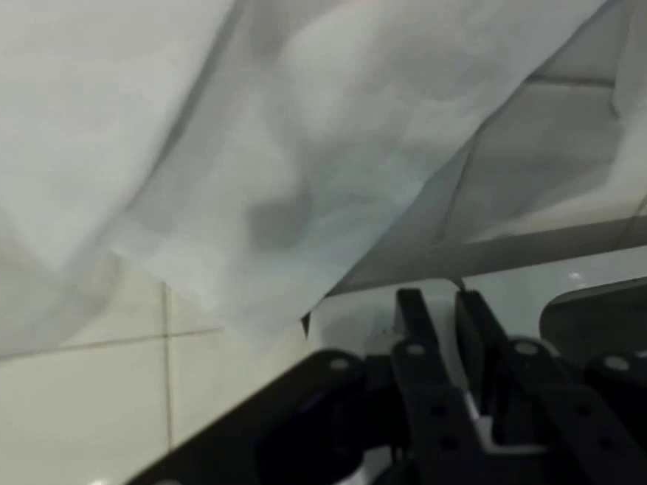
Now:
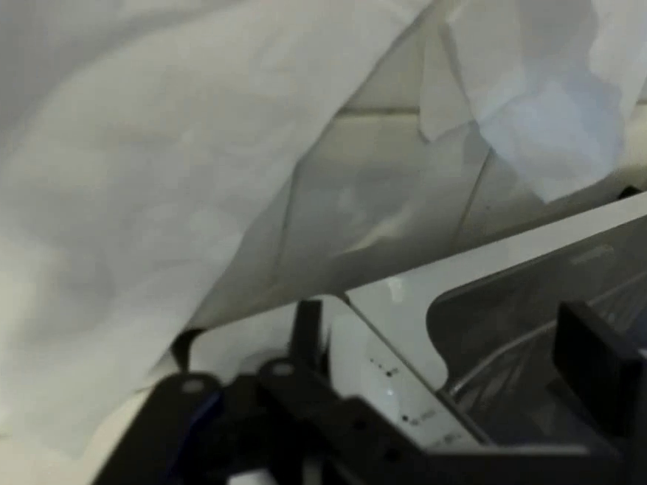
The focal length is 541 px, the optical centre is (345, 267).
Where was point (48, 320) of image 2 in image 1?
[257, 233]
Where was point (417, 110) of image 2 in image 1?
[611, 82]
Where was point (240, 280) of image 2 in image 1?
[410, 232]
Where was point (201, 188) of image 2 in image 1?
[395, 135]
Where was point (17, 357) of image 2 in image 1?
[230, 261]
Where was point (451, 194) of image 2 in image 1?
[634, 177]
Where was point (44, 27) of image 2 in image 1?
out of view
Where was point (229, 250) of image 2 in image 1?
[411, 194]
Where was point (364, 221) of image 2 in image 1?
[536, 192]
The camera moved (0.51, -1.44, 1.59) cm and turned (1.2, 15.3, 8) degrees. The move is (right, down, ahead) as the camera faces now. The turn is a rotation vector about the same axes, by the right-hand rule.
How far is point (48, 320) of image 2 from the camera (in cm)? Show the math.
Match in image 1: (257, 233)
Lens distortion: small
With the camera's turn undone = (257, 233) rotated by (-1.2, -15.3, -8) degrees = (95, 266)
Disparity in y = 266 - 320 = -54 px
Pixels from centre = 266 - 267 = -1 px
Depth = (focal length × move down - pixels from centre × move ahead) / disparity = (541 × (-1.44) - (-1) × 1.59) / (-54) = (-779.04 - (-1.59)) / (-54) = -777.45 / (-54) = 14.4 cm
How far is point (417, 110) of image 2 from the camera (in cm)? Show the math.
Match in image 1: (611, 82)
Lens distortion: small
With the camera's turn undone = (611, 82) rotated by (-1.2, -15.3, -8) degrees = (424, 86)
Disparity in y = 86 - 110 = -24 px
Pixels from centre = 86 - 267 = -181 px
Depth = (focal length × move down - pixels from centre × move ahead) / disparity = (541 × (-1.44) - (-181) × 1.59) / (-24) = (-779.04 - (-287.79)) / (-24) = -491.25 / (-24) = 20.5 cm
